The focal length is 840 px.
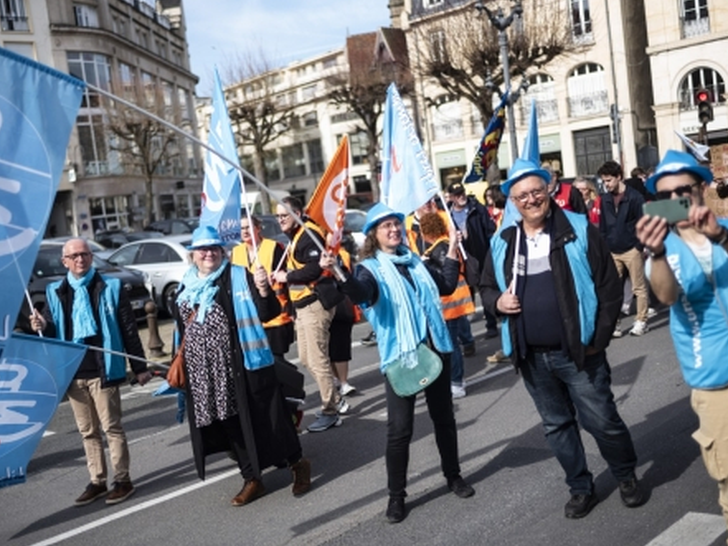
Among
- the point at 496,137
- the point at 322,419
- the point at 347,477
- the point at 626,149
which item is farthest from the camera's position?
the point at 626,149

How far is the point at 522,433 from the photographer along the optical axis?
6.22 m

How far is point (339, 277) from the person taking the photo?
441 centimetres

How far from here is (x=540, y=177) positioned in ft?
14.2

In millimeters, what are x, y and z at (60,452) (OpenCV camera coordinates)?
(-2737, 1622, 7445)

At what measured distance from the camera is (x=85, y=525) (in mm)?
5333

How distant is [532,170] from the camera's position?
4.26m

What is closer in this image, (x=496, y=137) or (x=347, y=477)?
(x=347, y=477)

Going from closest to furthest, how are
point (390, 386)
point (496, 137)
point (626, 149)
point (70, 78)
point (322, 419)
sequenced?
point (70, 78), point (390, 386), point (322, 419), point (496, 137), point (626, 149)

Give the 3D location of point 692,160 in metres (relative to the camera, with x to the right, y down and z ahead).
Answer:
(1.28, -0.44, 3.38)

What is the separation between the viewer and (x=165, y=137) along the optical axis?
44.5m

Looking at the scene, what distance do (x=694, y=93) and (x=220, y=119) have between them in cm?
3307

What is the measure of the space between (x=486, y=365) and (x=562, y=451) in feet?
14.7

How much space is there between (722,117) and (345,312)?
31595 mm

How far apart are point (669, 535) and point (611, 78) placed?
38.3m

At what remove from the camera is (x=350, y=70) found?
145ft

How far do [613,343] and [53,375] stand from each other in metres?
6.08

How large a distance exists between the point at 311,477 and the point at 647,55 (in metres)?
37.5

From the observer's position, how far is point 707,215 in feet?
10.6

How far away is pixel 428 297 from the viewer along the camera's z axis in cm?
486

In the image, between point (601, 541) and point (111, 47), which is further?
point (111, 47)

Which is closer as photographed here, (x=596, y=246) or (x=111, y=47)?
(x=596, y=246)

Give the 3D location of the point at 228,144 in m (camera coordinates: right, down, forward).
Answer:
(-1.00, -0.95, 6.20)
